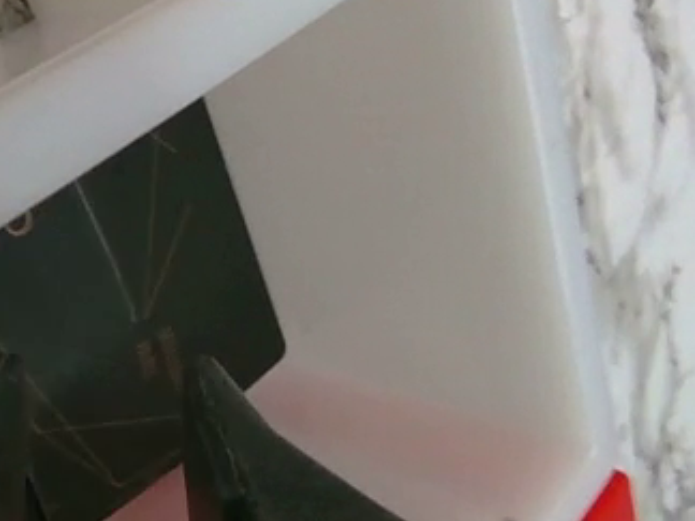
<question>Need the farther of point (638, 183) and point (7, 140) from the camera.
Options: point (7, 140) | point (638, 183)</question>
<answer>point (638, 183)</answer>
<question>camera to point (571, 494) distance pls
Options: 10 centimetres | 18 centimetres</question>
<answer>18 centimetres</answer>
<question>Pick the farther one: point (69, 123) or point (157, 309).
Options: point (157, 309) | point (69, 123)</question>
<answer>point (157, 309)</answer>
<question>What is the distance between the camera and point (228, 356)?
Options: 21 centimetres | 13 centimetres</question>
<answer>21 centimetres</answer>
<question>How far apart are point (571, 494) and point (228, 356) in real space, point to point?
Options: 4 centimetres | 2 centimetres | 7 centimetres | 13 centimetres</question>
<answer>7 centimetres</answer>
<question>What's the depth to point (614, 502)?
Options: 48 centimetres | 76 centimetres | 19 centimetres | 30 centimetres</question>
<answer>19 centimetres</answer>
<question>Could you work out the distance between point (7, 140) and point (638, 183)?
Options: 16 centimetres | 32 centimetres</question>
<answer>32 centimetres</answer>
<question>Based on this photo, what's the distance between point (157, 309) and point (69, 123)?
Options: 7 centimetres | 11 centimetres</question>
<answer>11 centimetres</answer>
